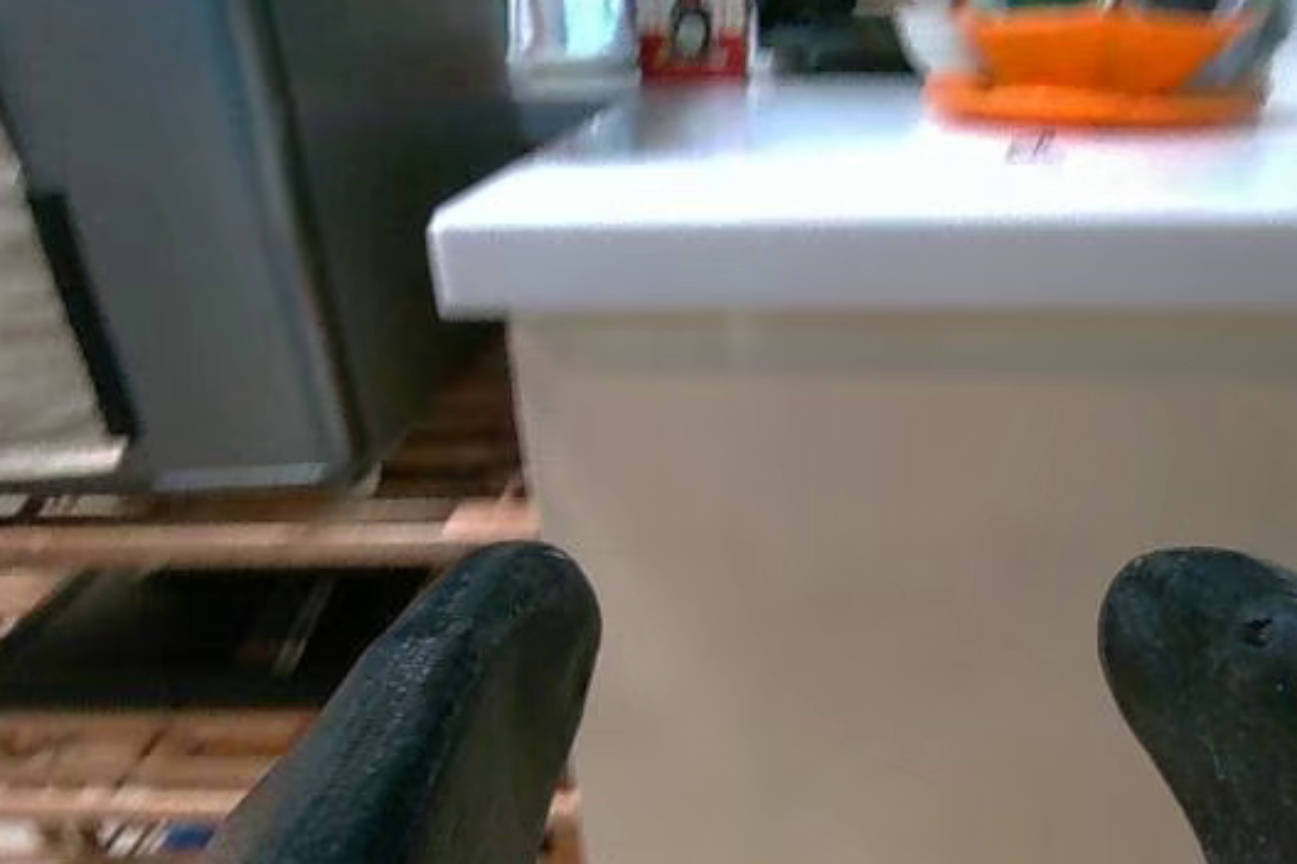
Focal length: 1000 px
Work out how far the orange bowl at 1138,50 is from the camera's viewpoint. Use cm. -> 51.5
